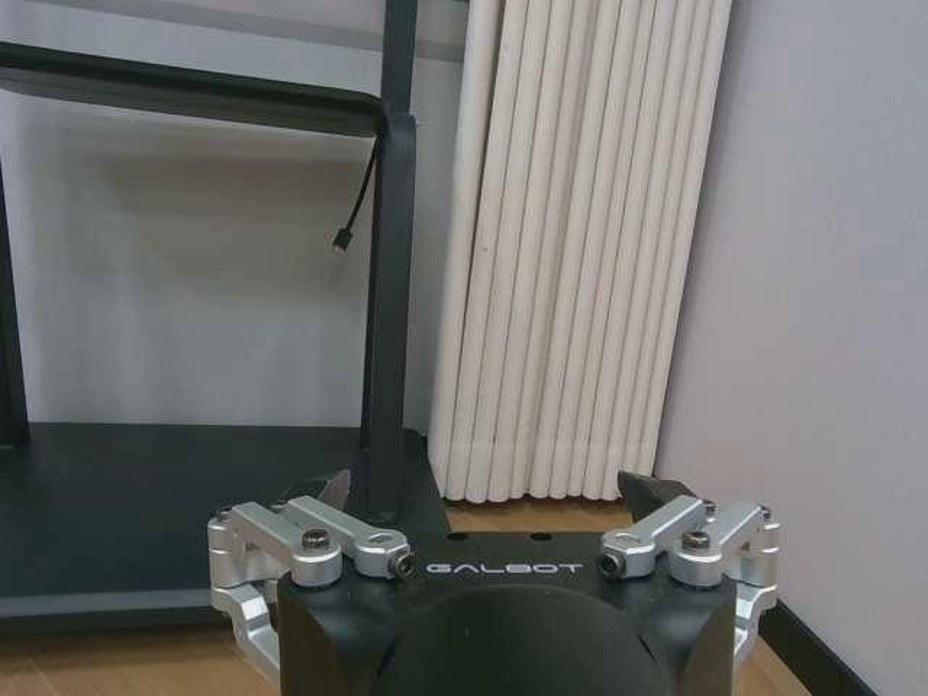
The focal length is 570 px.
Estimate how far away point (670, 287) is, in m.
0.874
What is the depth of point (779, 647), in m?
0.686
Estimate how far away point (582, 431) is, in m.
0.917
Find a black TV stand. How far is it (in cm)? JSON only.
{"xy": [380, 261], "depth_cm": 68.0}
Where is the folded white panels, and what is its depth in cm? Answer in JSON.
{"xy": [580, 247], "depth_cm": 83.6}
